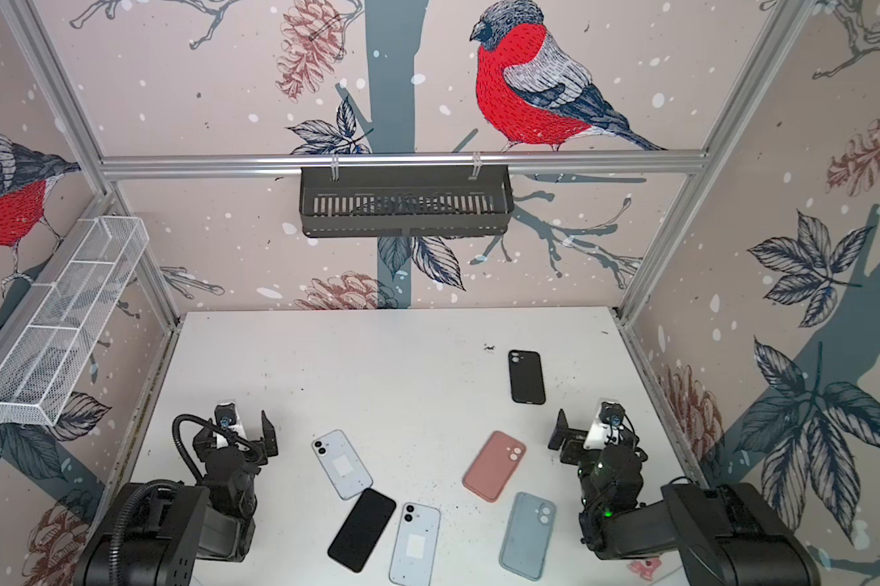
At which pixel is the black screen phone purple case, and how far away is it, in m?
(356, 539), 0.878 m
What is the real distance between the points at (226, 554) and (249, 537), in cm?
6.4
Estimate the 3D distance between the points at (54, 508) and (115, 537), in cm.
51.7
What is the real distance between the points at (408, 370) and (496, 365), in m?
0.214
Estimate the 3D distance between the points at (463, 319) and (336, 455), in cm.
49.6
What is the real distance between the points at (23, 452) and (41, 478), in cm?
6.4
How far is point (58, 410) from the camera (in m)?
0.686
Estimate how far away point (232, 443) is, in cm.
78.1
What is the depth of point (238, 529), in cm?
68.9
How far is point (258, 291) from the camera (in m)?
1.228
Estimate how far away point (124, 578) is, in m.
0.451
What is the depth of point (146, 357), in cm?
118.9
